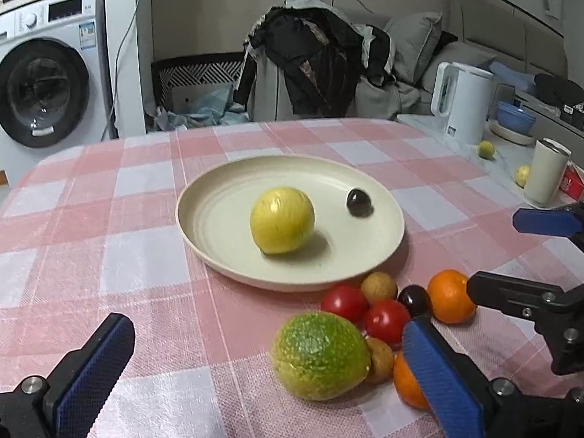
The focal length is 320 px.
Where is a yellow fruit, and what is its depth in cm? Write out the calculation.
Position in the image: (282, 220)
Opposite edges: (275, 187), (288, 254)
Size in the image = √((288 - 275)² + (254 - 187)²) = 68 px
True size ≈ 5.1 cm
Distance = focal length · true size / size in the image = 320 · 5.1 / 68 = 24.0 cm
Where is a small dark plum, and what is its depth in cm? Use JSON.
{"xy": [360, 201], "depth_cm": 29.3}
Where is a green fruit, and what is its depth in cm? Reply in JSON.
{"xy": [321, 356], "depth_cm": 13.7}
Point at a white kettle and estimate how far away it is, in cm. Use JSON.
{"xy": [462, 102], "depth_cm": 74.4}
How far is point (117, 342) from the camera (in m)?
0.10
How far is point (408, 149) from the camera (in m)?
0.47
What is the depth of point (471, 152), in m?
0.73
